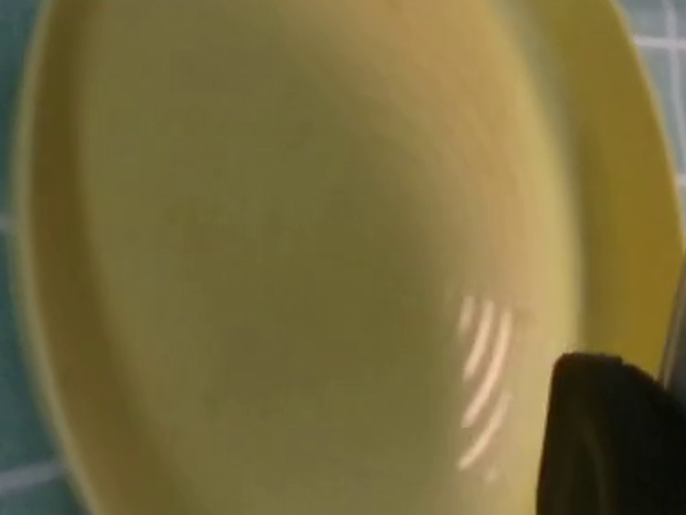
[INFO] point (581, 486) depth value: 10 centimeters
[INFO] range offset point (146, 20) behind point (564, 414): 10 centimeters
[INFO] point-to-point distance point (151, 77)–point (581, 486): 13 centimeters
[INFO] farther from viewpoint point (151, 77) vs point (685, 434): Point (151, 77)
